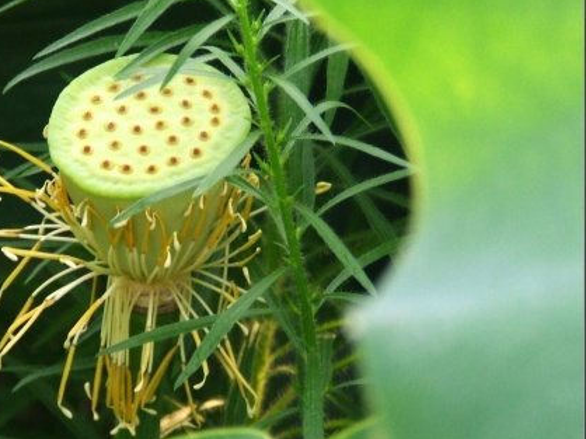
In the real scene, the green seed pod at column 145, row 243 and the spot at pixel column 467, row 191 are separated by 0.144 metres, point to point.
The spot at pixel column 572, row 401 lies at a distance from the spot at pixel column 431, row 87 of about 0.062 metres.
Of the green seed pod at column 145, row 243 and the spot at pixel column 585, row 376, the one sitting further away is the green seed pod at column 145, row 243.
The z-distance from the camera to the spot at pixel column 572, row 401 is 0.318 metres.
